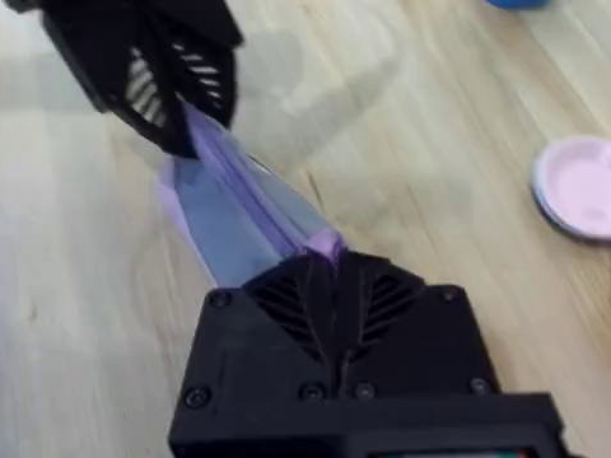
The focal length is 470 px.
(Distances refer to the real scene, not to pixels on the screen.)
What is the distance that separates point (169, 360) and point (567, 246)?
11.12 inches

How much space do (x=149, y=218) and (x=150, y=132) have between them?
3.78 inches

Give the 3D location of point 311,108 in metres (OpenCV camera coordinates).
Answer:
(0.005, -0.097, 0.375)

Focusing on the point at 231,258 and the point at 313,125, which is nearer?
the point at 231,258

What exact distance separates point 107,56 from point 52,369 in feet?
0.665

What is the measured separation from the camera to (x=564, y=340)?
0.973 ft

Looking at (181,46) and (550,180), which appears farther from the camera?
(550,180)

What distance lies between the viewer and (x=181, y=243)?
0.338 metres

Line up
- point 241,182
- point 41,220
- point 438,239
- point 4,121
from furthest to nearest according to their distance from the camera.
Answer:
point 4,121
point 41,220
point 438,239
point 241,182

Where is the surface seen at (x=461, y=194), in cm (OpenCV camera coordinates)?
(11.6, -2.6, 33.9)

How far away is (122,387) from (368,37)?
0.331 metres

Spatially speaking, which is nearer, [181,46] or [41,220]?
[181,46]

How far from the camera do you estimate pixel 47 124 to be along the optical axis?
38.4cm

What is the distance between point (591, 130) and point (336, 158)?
20.2 cm

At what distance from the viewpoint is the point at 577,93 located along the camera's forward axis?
0.367 m

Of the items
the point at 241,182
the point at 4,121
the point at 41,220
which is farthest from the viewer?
the point at 4,121

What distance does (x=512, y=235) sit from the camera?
1.066ft

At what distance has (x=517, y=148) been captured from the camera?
0.351 m

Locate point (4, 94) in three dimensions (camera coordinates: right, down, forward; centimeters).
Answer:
(-24.8, -11.1, 39.7)

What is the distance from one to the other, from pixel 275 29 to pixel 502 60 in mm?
196

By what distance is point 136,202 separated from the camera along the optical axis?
0.353 m

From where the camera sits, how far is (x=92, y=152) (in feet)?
1.218

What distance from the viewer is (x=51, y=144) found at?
37.7 cm
